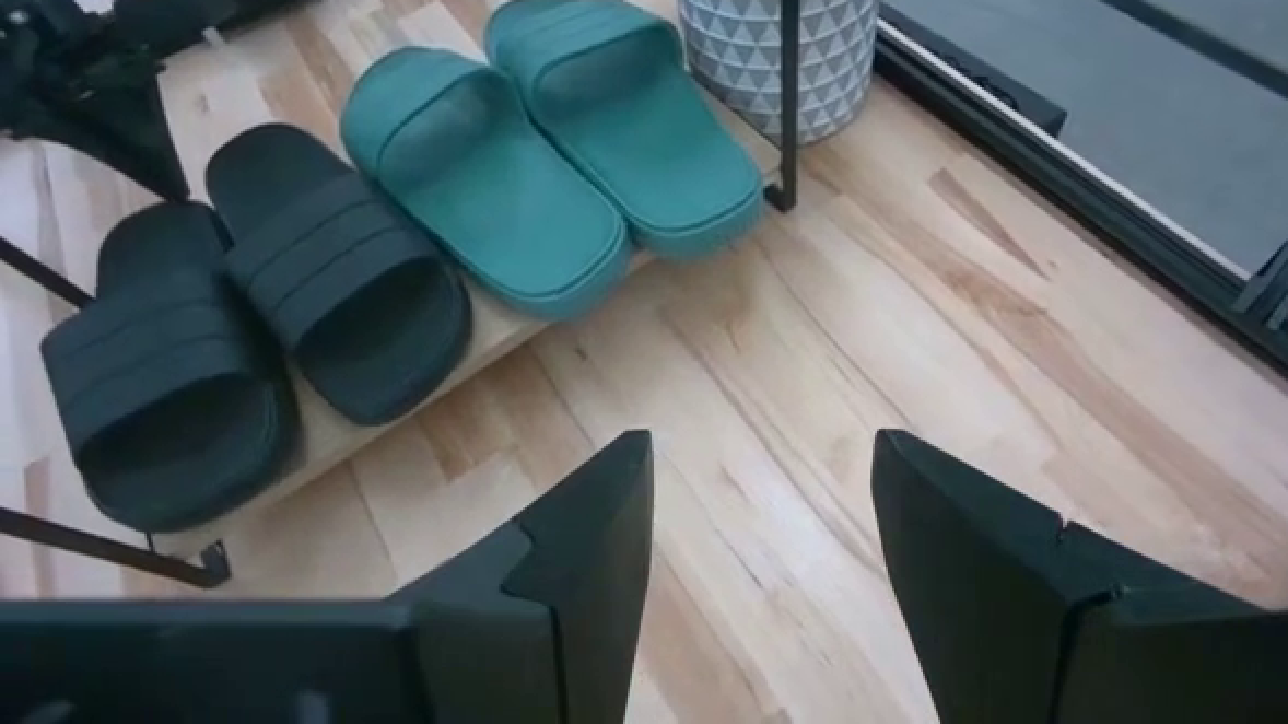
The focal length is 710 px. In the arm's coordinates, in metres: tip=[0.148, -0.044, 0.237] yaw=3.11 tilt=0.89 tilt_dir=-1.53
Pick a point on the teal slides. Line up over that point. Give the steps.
Teal slides: pixel (488, 178)
Where the gripper would land: (769, 651)
Gap right in the picture ≈ -0.151 m
Gap up in the picture ≈ 0.250 m
Picture right, in the arm's axes = (cos(yaw), sin(yaw)) = (cos(3.11), sin(3.11)) = (-1.000, 0.032)
Picture up, in the arm's axes = (-sin(yaw), cos(yaw)) = (-0.032, -1.000)
Move = gap right * picture right + gap up * picture up = -0.151 * (-1.000, 0.032) + 0.250 * (-0.032, -1.000) = (0.143, -0.255) m
Goal = tip + move = (0.148, -0.044) + (0.143, -0.255) = (0.291, -0.299) m
Length of the move = sqrt(0.143^2 + (-0.255)^2) = 0.292 m
Already lined up (within 0.02 m)? 0.292 >= 0.02, so no
